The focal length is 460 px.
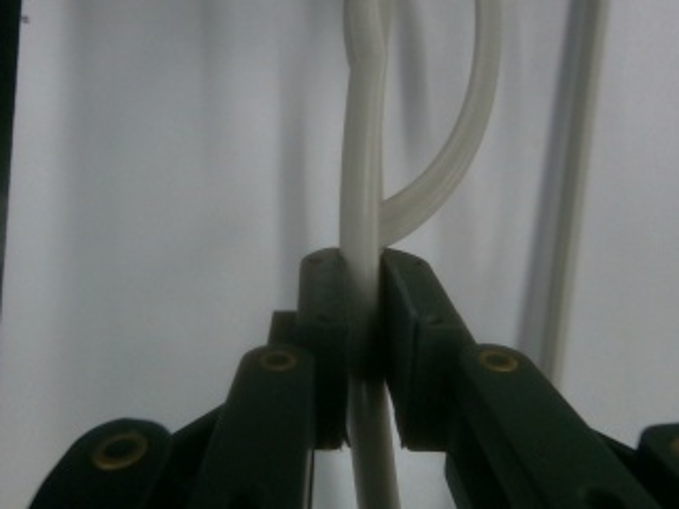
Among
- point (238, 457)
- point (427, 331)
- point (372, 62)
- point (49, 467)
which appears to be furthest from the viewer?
point (49, 467)

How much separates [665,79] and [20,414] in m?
0.266

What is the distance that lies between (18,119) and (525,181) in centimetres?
19.2

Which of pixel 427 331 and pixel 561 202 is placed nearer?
pixel 427 331

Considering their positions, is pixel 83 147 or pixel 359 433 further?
pixel 83 147

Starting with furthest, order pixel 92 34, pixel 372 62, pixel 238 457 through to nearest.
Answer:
pixel 92 34
pixel 372 62
pixel 238 457

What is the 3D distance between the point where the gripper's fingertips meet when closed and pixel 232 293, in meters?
0.066

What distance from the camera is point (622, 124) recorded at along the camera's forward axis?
17.6 centimetres

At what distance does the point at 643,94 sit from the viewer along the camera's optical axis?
0.581 feet

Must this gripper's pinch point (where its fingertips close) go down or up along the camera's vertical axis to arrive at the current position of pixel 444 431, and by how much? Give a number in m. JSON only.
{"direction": "down", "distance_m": 0.021}

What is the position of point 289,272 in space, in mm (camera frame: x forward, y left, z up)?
(165, 18, -6)

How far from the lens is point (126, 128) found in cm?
17.1

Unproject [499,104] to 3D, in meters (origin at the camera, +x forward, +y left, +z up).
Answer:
(0.174, -0.059, 0.056)

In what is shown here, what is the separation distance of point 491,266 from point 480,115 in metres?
0.054

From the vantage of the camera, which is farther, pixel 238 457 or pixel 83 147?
pixel 83 147

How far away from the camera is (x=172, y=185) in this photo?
0.551 feet

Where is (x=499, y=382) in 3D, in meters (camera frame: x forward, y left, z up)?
(0.063, -0.021, -0.017)

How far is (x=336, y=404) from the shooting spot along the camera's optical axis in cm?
7.2

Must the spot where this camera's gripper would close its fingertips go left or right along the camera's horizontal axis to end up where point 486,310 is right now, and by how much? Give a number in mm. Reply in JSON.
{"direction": "right", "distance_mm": 48}

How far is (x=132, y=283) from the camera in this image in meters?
0.163

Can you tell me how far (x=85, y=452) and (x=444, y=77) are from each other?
6.65 inches

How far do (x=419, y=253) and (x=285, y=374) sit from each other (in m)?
0.112

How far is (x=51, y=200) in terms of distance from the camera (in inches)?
6.55

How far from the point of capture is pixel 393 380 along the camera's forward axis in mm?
82

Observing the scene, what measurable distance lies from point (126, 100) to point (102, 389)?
0.107 m

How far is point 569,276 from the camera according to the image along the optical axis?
0.546 feet

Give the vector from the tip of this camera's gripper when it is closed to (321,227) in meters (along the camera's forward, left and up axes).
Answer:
(0.054, 0.010, 0.016)
